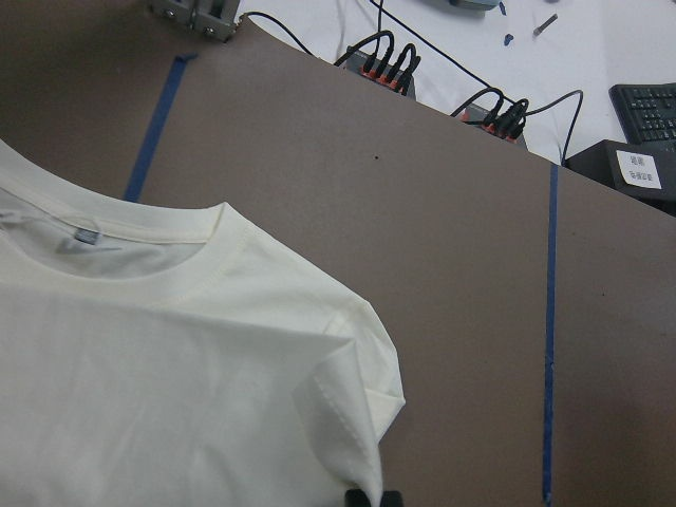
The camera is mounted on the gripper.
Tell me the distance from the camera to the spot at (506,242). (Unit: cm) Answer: About 49.0 centimetres
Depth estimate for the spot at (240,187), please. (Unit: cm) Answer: About 38.9 centimetres
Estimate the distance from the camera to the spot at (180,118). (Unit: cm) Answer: About 38.3 centimetres
